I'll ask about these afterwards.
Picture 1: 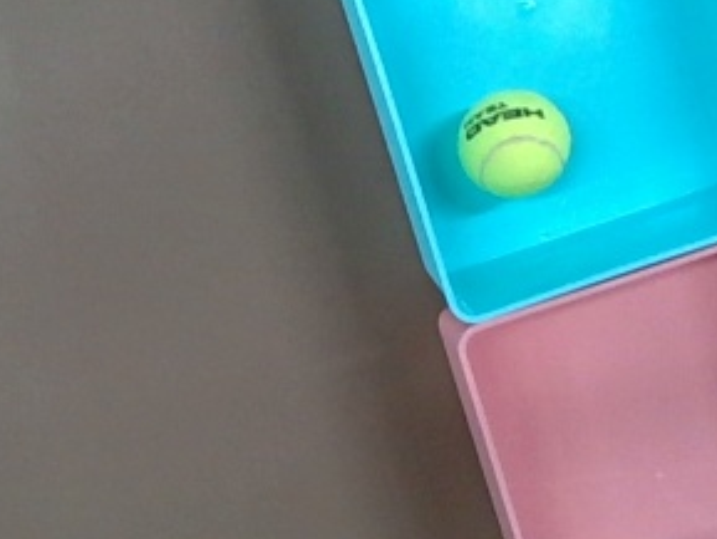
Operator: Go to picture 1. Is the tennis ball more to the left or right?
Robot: right
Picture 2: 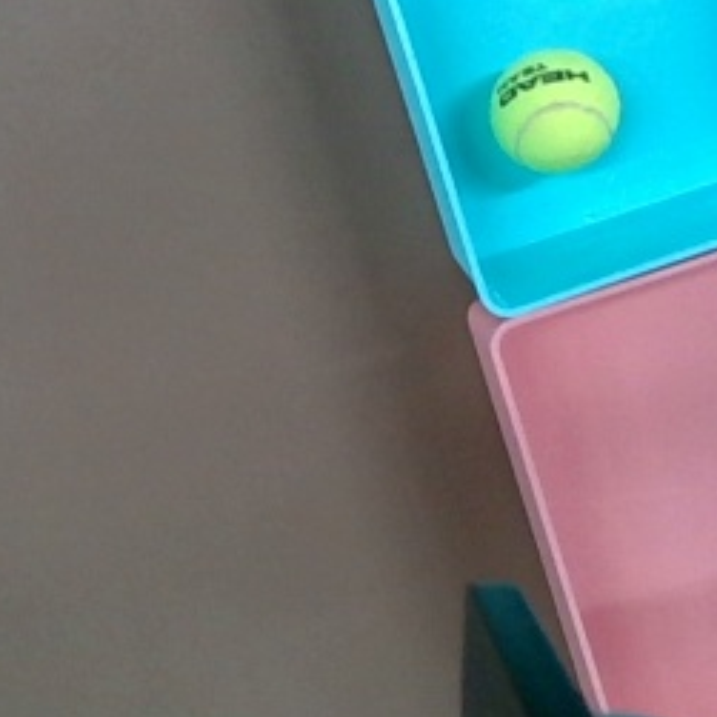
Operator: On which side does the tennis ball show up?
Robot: right
